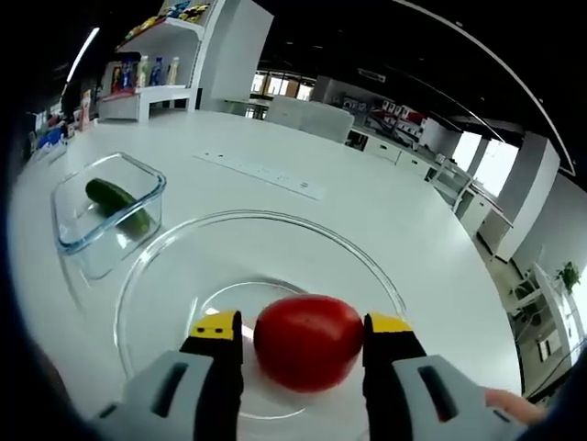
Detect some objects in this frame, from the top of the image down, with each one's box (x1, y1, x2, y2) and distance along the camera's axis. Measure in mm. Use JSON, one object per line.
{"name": "white chair", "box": [265, 96, 354, 143], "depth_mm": 855}
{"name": "white power strip", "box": [194, 152, 326, 200], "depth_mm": 355}
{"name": "white chair", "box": [430, 160, 473, 213], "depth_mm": 1829}
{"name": "clear glass plate", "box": [115, 210, 404, 440], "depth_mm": 183}

